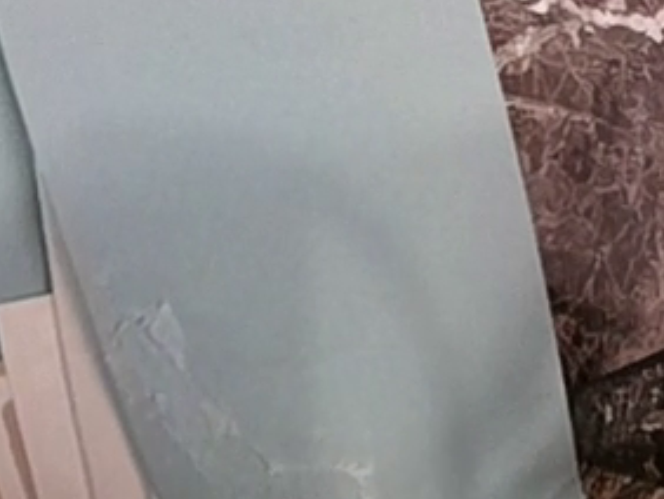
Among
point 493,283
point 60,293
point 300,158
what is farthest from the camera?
point 493,283

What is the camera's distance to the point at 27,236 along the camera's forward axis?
9.6 cm

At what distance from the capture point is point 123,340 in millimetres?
102

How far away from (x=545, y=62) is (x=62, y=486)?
4.96 inches

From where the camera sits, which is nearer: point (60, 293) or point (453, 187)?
point (60, 293)

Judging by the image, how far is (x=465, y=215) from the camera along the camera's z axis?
142mm

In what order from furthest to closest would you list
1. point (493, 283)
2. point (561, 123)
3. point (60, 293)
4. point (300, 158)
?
point (561, 123), point (493, 283), point (300, 158), point (60, 293)

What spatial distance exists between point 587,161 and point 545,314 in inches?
1.51

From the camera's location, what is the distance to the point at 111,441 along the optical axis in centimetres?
9.9

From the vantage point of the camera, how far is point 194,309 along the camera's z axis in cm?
10.8

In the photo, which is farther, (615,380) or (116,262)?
(615,380)

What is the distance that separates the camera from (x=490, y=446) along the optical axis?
0.449 feet

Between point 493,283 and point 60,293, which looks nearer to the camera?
point 60,293

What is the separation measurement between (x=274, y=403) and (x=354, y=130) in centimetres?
4.6

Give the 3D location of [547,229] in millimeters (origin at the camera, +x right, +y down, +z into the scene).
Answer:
(43, -4, 157)

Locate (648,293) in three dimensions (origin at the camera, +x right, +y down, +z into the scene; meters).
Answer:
(0.073, 0.009, 0.176)

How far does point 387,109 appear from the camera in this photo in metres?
0.134

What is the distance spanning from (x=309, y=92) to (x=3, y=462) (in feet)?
0.232

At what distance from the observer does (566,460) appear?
14.8cm

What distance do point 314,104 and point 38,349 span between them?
0.057 meters

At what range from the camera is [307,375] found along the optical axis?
0.117 metres

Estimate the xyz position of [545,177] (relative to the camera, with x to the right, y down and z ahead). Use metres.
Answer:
(0.043, -0.015, 0.159)

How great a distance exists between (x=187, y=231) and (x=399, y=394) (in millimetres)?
43
